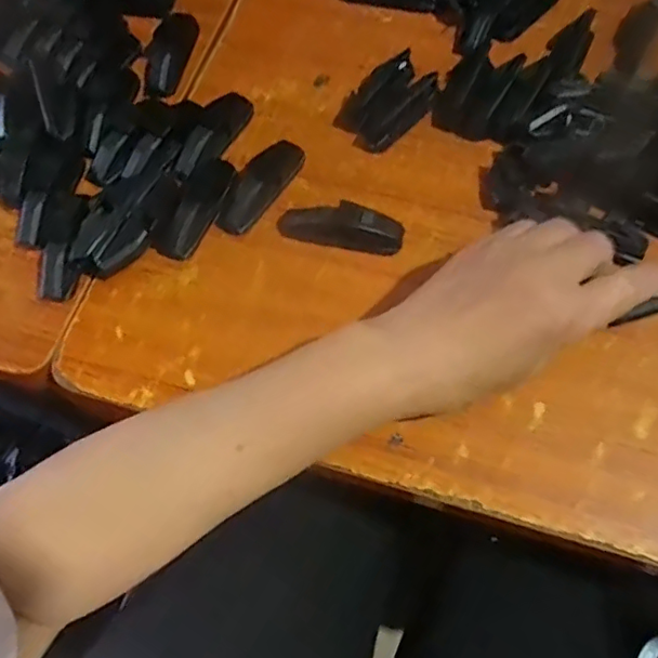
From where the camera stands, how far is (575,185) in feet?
1.266

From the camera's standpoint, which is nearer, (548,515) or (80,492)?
(80,492)

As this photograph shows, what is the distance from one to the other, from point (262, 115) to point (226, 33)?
92mm

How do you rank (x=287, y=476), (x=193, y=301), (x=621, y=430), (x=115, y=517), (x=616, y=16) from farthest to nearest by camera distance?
(x=616, y=16)
(x=193, y=301)
(x=621, y=430)
(x=287, y=476)
(x=115, y=517)

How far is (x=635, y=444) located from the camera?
0.334 m

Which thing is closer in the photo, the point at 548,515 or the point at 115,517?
the point at 115,517

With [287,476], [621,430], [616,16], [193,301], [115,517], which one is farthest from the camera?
[616,16]

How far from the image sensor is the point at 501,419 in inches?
13.37

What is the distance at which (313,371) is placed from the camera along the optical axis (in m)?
0.296

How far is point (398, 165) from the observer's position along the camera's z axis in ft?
1.369

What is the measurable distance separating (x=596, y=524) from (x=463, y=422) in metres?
0.083

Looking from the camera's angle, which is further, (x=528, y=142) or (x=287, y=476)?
(x=528, y=142)

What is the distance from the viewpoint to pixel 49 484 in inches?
11.15

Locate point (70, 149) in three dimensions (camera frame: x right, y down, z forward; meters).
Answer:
(-0.170, -0.118, 0.407)

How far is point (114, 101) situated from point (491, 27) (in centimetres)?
28.0

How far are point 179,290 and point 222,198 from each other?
6.8 cm

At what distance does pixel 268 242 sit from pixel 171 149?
90 mm

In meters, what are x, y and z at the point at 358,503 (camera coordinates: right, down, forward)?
(0.021, 0.124, 0.439)

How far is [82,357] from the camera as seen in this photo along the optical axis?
0.359 metres

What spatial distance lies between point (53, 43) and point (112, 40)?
1.61 inches

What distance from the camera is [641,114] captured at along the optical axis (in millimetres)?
398

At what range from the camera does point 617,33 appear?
1.527 ft

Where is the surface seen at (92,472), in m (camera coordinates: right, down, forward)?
(-0.108, 0.066, 0.282)
